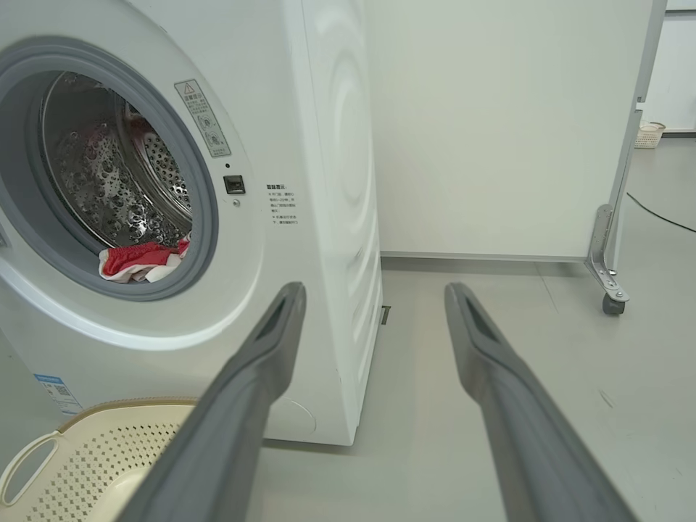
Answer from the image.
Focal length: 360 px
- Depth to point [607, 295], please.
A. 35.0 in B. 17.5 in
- A.
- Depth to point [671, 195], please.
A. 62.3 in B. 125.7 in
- A.
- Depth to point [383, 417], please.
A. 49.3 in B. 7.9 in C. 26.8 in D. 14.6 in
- C.
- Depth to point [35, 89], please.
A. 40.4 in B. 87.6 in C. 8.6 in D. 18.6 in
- D.
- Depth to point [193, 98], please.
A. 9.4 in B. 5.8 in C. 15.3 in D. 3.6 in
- C.
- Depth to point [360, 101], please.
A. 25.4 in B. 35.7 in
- A.
